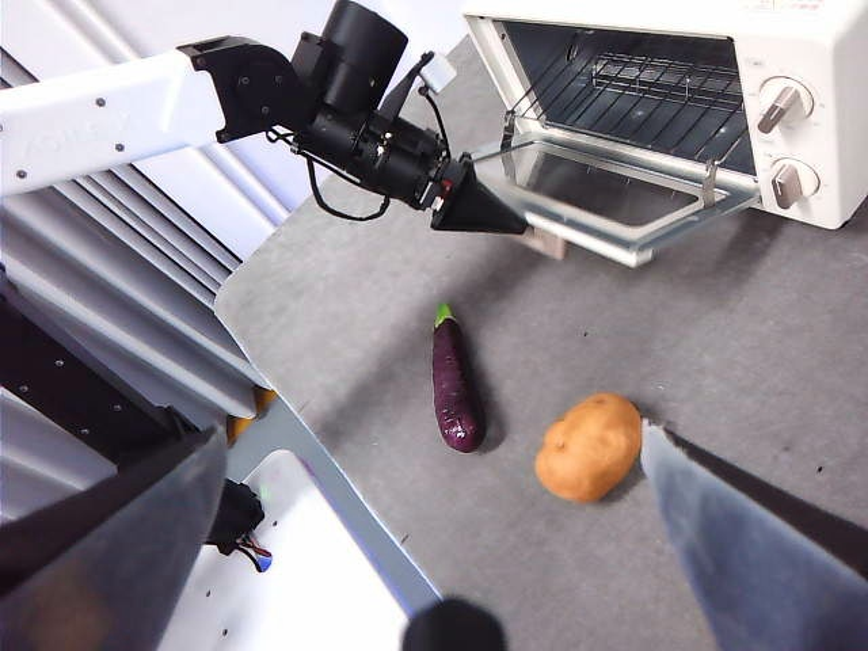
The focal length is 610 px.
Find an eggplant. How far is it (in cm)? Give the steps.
Location: (455, 387)
Opposite edges: (432, 382), (474, 375)
Size in pixels = √((474 - 432)² + (382 - 375)²) = 43 px
Actual size ≈ 4.0 cm
Depth = focal length × actual size / size in pixels = 610 × 4.0 / 43 = 56.7 cm
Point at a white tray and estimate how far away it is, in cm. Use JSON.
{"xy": [319, 577], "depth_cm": 55.9}
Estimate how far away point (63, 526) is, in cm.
8.4
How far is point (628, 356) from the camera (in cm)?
53.3
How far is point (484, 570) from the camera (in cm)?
48.9
